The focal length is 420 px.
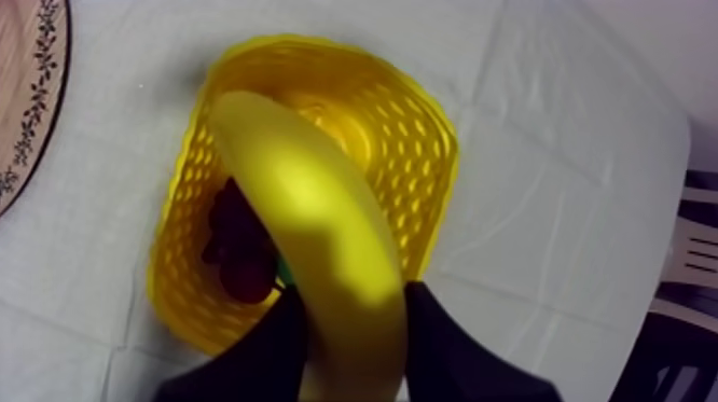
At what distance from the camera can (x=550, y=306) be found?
0.459 m

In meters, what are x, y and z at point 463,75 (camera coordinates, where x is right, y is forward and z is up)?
(0.100, 0.383, 0.121)

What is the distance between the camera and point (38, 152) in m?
0.263

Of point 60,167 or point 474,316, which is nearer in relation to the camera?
point 60,167

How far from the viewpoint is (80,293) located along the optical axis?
299 mm

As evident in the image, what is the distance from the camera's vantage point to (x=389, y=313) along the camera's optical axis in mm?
105

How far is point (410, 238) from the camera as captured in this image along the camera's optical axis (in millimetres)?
307

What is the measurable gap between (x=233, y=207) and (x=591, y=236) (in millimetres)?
422

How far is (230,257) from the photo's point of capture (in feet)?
0.993

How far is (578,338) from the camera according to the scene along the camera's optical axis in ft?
1.599

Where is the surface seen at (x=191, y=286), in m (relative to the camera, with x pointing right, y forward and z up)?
(-0.121, 0.282, -0.061)

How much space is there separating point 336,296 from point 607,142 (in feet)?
1.594

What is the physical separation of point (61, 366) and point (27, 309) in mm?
63

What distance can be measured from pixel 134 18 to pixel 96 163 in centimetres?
12.3

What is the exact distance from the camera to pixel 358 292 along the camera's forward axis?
10.2 cm

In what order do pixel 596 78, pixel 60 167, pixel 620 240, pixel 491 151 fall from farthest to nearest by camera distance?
pixel 620 240 > pixel 596 78 > pixel 491 151 > pixel 60 167

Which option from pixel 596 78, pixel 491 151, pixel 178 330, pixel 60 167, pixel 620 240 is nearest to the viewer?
pixel 178 330

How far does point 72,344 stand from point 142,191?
0.532ft

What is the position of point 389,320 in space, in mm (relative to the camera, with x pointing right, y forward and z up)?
(8, 105, -31)

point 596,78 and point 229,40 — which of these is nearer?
point 229,40

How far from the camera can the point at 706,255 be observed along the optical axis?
2.386 feet

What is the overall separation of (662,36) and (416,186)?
402 millimetres

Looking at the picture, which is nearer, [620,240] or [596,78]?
[596,78]
